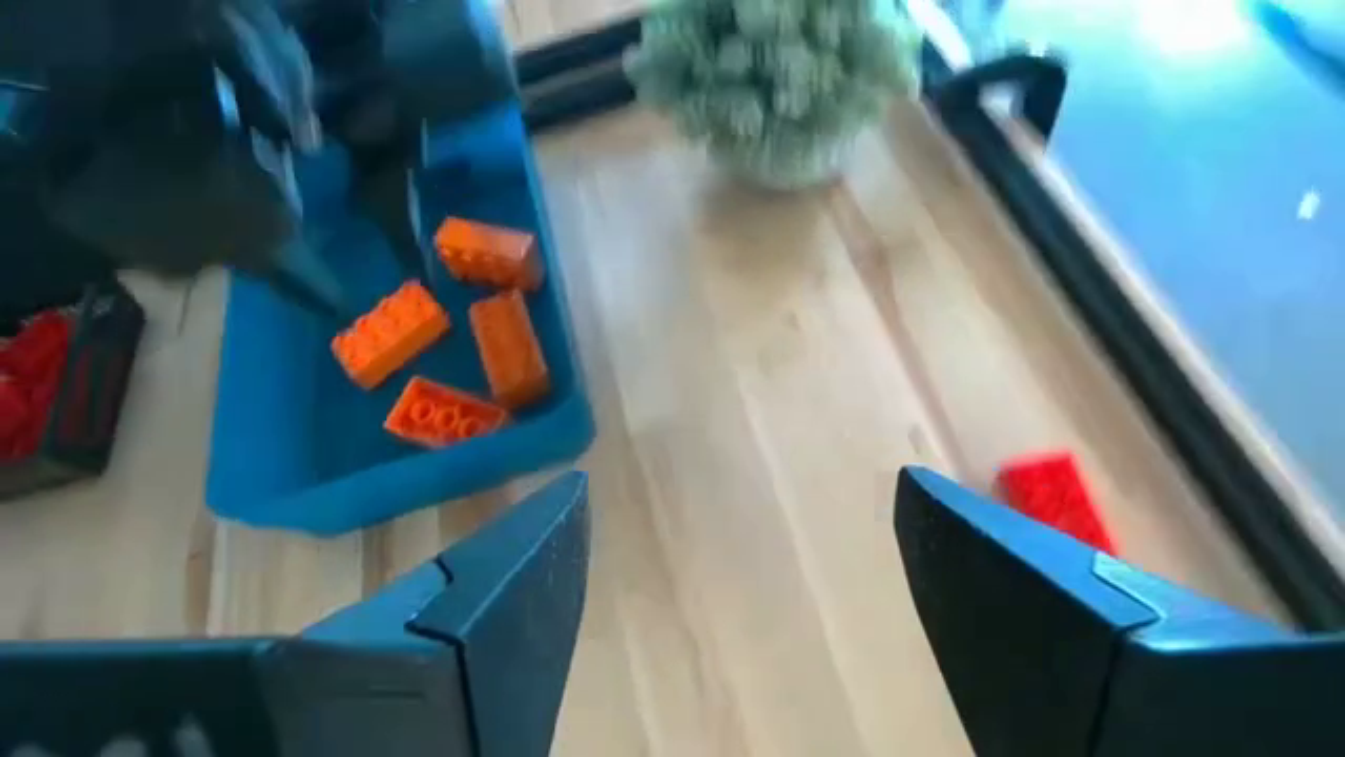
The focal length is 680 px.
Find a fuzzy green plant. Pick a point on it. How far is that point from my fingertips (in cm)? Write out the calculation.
Where the fingertips would meet: at (751, 495), depth ≈ 10.9 cm
Fuzzy green plant: at (772, 74), depth ≈ 34.1 cm
Forward = object depth - fingertip depth = 34.1 - 10.9 = 23.2 cm
Right of the fingertips ≈ 3.3 cm
Down from the fingertips ≈ -17.2 cm
Straight-line distance = √(forward² + right² + down²) = √(23.2² + 3.3² + (-17.2)²) = 29.1 cm
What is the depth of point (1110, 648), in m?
0.060
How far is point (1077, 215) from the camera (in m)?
0.388
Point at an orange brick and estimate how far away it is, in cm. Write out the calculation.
Pixel: (501, 324)
Edges: (481, 360), (537, 341)
Apparent size = √((537 - 481)² + (360 - 341)²) = 59 px
Physical size ≈ 3.4 cm
Depth = focal length · physical size / apparent size = 680 · 3.4 / 59 = 39.2 cm
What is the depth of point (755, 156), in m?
0.375
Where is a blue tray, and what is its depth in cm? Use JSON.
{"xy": [328, 442], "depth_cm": 40.8}
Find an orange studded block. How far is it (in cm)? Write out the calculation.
Pixel: (404, 324)
Edges: (345, 369), (433, 301)
Apparent size = √((433 - 345)² + (369 - 301)²) = 111 px
Physical size ≈ 6.5 cm
Depth = focal length · physical size / apparent size = 680 · 6.5 / 111 = 39.8 cm
